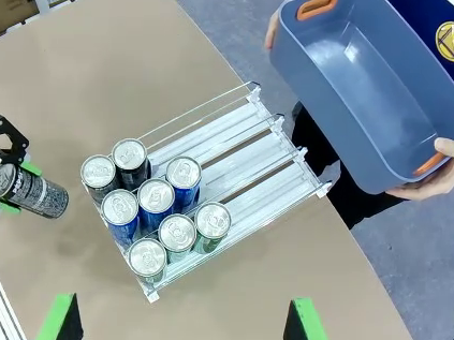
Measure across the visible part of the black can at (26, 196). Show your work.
Physical span ≈ 4.6 cm
Edge pixels: (22, 208), (36, 176)
Apparent span = √((36 − 22)² + (208 − 176)²) = 35 px
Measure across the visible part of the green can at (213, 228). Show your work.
Physical span ≈ 4.4 cm
Edge pixels: (196, 227), (228, 229)
Apparent span = √((228 − 196)² + (229 − 227)²) = 32 px
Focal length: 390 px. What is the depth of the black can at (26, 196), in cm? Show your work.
Distance from the camera = focal length × physical span ÷ apparent span = 390 × 4.6 ÷ 35 = 51.3 cm
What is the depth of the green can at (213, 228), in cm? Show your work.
Distance from the camera = focal length × physical span ÷ apparent span = 390 × 4.4 ÷ 32 = 53.6 cm
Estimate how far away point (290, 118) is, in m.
1.772
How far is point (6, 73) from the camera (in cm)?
75.8
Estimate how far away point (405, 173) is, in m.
0.462
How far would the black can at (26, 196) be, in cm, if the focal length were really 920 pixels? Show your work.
Distance from the camera = focal length × physical span ÷ apparent span = 920 × 4.6 ÷ 35 = 120.9 cm
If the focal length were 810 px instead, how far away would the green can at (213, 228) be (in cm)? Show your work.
Distance from the camera = focal length × physical span ÷ apparent span = 810 × 4.4 ÷ 32 = 111.4 cm
